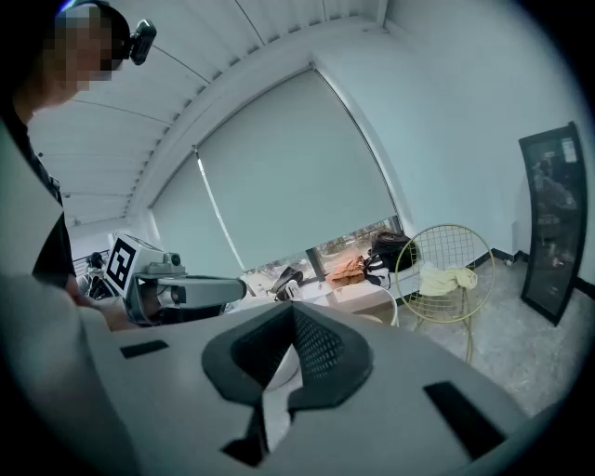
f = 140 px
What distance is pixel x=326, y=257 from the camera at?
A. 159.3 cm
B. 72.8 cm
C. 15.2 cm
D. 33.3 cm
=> A
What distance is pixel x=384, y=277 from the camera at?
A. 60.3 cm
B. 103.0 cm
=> B
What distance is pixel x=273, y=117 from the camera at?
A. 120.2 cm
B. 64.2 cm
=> A
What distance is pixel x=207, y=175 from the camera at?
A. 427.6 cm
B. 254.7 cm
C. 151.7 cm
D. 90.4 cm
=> C
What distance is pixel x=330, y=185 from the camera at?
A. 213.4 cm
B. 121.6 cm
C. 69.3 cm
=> B
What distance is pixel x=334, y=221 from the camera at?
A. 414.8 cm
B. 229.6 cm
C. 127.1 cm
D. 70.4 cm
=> C
